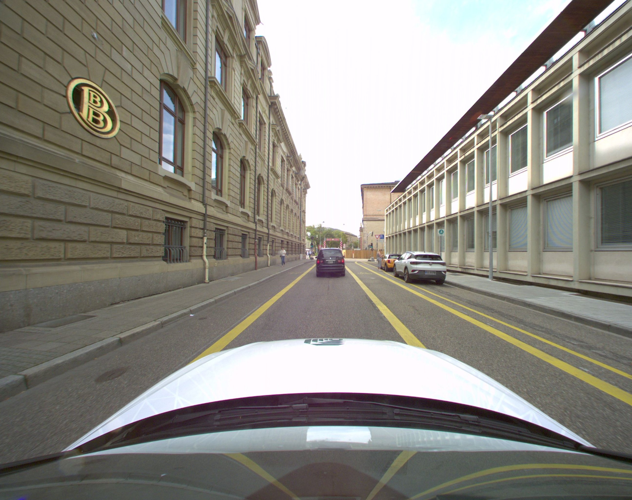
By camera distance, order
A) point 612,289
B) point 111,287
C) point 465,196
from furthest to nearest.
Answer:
point 465,196, point 612,289, point 111,287

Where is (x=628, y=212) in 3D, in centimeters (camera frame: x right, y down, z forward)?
(1085, -127, 833)

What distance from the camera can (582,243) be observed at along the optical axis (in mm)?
8271

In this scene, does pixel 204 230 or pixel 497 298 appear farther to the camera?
pixel 204 230

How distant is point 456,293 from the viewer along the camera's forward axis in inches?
361

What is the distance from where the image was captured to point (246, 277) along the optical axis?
43.2 feet

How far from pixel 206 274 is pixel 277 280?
389cm

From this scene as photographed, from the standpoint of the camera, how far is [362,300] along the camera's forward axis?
24.0 feet

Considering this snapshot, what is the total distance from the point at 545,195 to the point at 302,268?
55.7 feet

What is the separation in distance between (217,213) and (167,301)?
5716 mm

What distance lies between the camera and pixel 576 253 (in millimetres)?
8365

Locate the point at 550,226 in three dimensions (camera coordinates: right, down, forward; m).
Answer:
(9.49, -0.89, 9.77)

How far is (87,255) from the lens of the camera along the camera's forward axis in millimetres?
5434

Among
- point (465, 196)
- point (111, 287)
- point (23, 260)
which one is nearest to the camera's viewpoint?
point (23, 260)

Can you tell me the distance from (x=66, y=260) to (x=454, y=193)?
20.5 m

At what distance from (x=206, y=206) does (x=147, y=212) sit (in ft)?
11.1

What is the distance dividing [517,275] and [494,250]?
2.39 meters

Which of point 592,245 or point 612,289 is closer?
point 612,289

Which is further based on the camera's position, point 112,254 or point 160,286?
point 160,286

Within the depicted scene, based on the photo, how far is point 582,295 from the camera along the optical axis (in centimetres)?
795

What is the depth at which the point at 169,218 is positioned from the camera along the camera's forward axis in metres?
8.53

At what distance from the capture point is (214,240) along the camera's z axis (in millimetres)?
12097

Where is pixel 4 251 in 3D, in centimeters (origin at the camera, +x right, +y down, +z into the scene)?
(-545, 5, 408)
